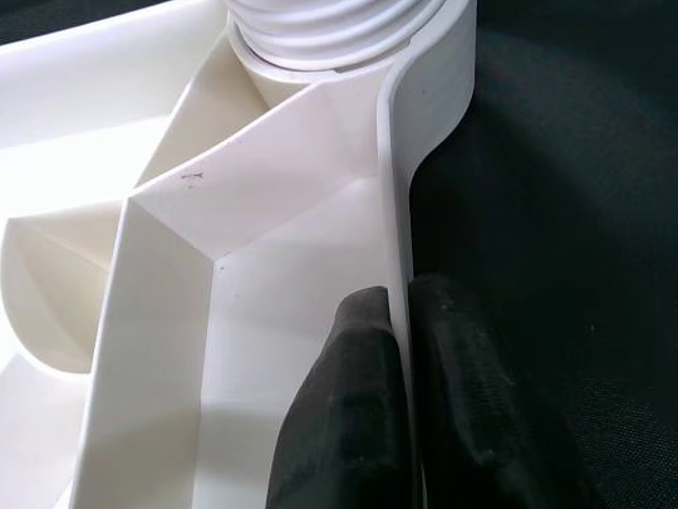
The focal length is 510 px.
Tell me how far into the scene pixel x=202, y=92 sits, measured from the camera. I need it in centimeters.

16.2 cm, roughly.

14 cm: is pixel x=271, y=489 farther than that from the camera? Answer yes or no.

No

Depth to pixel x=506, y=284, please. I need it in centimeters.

11.8 cm or so.

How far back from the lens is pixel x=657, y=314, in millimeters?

104 mm, roughly.

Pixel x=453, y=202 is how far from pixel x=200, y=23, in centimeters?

They're about 9.2 cm apart.

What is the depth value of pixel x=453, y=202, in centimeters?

It's roughly 13.1 cm from the lens.

